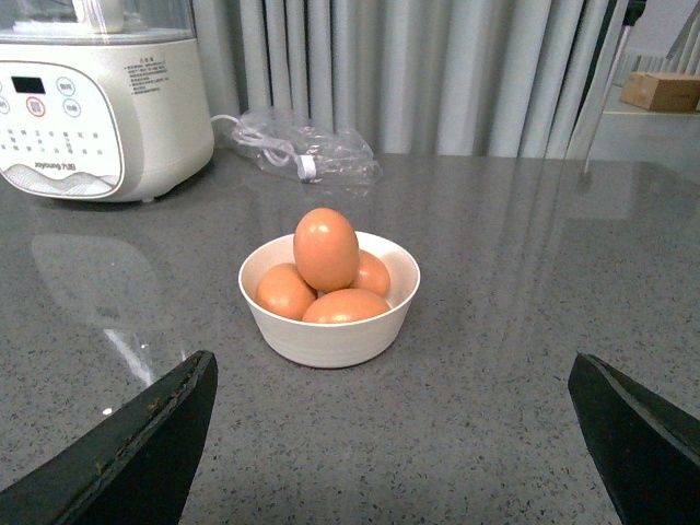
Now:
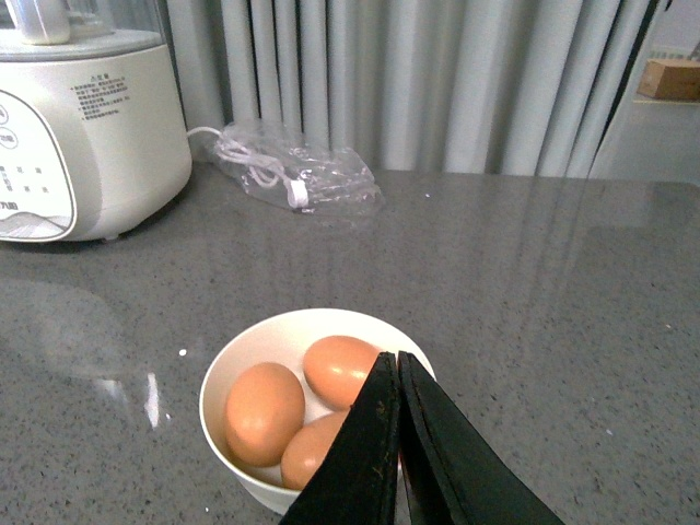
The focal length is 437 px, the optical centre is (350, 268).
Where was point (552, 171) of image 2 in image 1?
[532, 154]
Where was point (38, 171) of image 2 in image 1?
[95, 136]
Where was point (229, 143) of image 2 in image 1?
[245, 129]
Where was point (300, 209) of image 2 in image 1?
[308, 180]
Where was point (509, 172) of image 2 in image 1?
[493, 154]
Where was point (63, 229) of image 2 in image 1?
[112, 186]
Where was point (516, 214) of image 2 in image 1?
[498, 185]
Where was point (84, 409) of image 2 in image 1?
[141, 308]
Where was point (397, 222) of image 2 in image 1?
[393, 190]
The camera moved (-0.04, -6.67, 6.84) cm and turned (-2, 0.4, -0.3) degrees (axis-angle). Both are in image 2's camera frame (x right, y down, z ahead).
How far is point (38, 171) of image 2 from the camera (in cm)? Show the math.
In image 1: (95, 136)
Lens distortion: small
With the camera's turn undone = (95, 136) rotated by (2, -0.4, 0.3) degrees = (89, 117)
Shift in y = 117 − 171 = -54 px
Pixels from centre = 117 − 268 = -151 px
Depth = (focal length × move down − pixels from centre × move ahead) / shift = (437 × (-6.67) − (-151) × 6.84) / (-54) = (-2914.79 − (-1032.84)) / (-54) = -1881.95 / (-54) = 34.9 cm
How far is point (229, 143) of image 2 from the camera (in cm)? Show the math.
In image 1: (245, 129)
Lens distortion: small
With the camera's turn undone = (245, 129) rotated by (2, -0.4, 0.3) degrees = (241, 111)
Shift in y = 111 − 143 = -32 px
Pixels from centre = 111 − 268 = -157 px
Depth = (focal length × move down − pixels from centre × move ahead) / shift = (437 × (-6.67) − (-157) × 6.84) / (-32) = (-2914.79 − (-1073.88)) / (-32) = -1840.91 / (-32) = 57.5 cm
